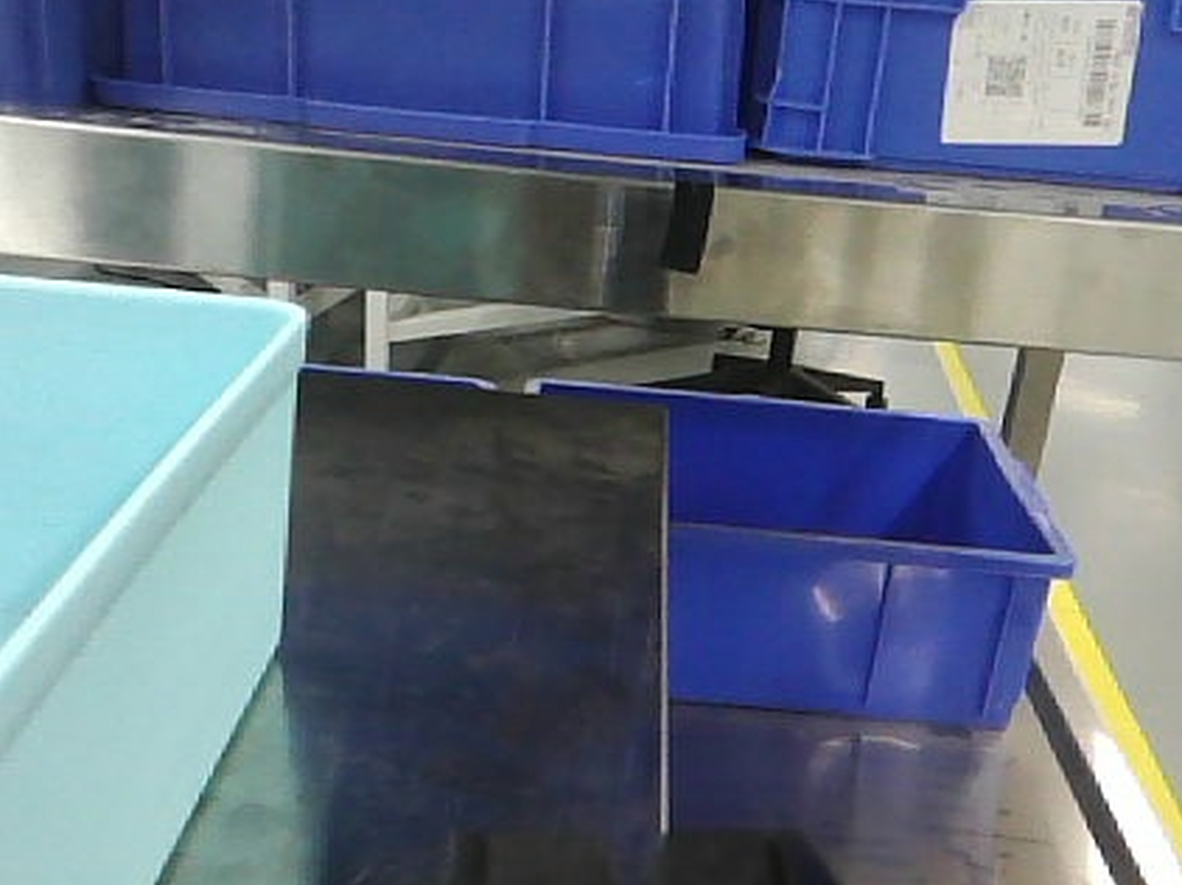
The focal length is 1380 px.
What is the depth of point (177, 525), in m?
0.283
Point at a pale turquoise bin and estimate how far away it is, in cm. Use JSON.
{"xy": [65, 763], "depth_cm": 23.5}
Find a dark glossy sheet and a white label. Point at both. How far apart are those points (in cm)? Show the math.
Dark glossy sheet: pixel (483, 597), depth: about 44.7 cm
White label: pixel (1040, 65), depth: about 72.1 cm
Gap in the image plane: about 37.3 cm
Depth gap = 72.1 - 44.7 = 27.4 cm
Total distance = sqrt(gap in the image plane^2 + depth gap^2) = sqrt(37.3^2 + 27.4^2) = 46.3 cm
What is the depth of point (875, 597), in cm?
109.0
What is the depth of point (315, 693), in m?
0.388
